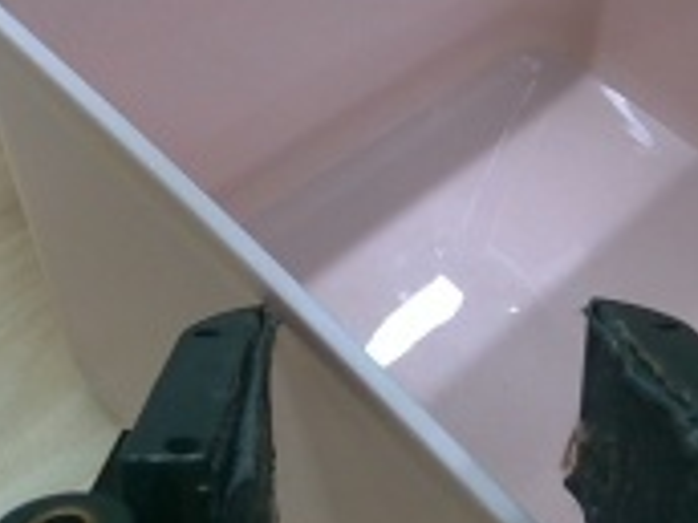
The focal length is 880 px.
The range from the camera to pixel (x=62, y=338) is 0.23 meters.
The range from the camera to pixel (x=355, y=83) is 0.26 meters.
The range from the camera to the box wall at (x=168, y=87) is 0.21 meters.
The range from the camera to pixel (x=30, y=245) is 0.25 meters.
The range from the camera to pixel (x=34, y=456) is 0.21 meters.
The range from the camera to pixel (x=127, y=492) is 0.07 meters.
